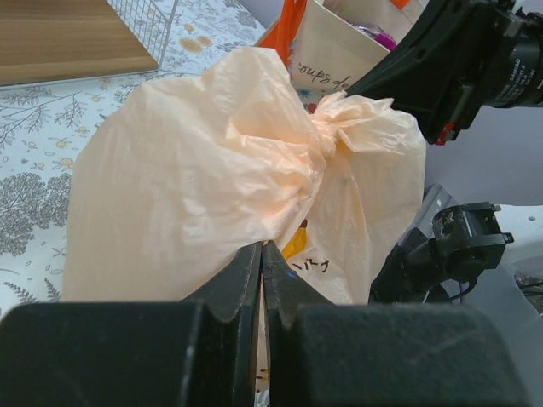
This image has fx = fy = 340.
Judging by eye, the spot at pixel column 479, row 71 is twenty-three centimetres from the camera.
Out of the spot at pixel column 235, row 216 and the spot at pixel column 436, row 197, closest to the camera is the spot at pixel column 235, row 216.
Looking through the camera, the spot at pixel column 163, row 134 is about sixteen centimetres away.
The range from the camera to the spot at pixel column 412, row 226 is sixty centimetres.
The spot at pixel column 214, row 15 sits sixty-seven centimetres from the camera.
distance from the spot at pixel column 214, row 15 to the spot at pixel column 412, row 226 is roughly fifty-six centimetres
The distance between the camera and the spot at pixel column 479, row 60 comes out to twenty-three centimetres.
